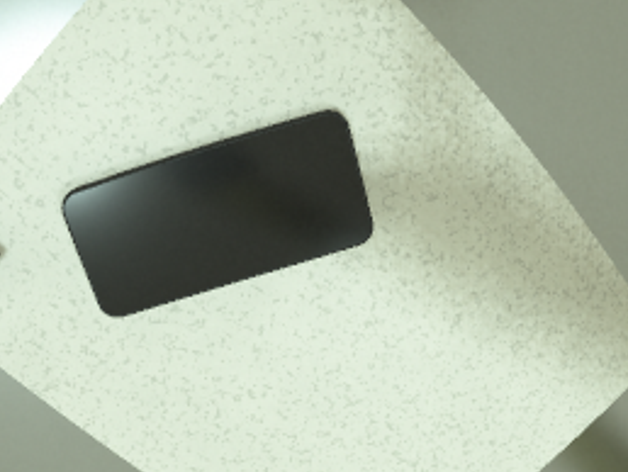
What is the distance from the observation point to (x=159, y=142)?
0.317 metres

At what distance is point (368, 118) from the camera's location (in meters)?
0.331

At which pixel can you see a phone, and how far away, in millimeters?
(220,212), 324 millimeters

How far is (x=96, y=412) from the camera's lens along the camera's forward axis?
352 millimetres

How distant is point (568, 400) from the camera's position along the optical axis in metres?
0.403

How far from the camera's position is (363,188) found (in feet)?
1.094

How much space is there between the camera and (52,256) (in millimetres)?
324
